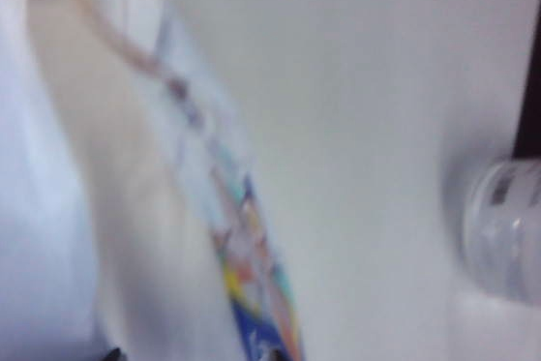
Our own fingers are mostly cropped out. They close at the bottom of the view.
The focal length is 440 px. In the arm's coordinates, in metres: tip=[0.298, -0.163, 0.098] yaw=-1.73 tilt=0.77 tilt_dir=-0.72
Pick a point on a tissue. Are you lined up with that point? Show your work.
Tissue: pixel (135, 237)
Spot straight below the gripper: (121, 305)
Error right in the picture ≈ 0.003 m
Error up in the picture ≈ 0.024 m
Picture right, in the arm's axes = (cos(yaw), sin(yaw)) = (cos(-1.73), sin(-1.73)) = (-0.159, -0.987)
Picture up, in the arm's axes = (-sin(yaw), cos(yaw)) = (0.987, -0.159)
Move = error right * picture right + error up * picture up = 0.003 * (-0.159, -0.987) + 0.024 * (0.987, -0.159) = (0.023, -0.007) m
Goal = tip + move = (0.298, -0.163) + (0.023, -0.007) = (0.321, -0.170) m
Distance to move = sqrt(0.023^2 + (-0.007)^2) = 0.024 m
Lined up (within 0.02 m)? 0.024 >= 0.02, so no
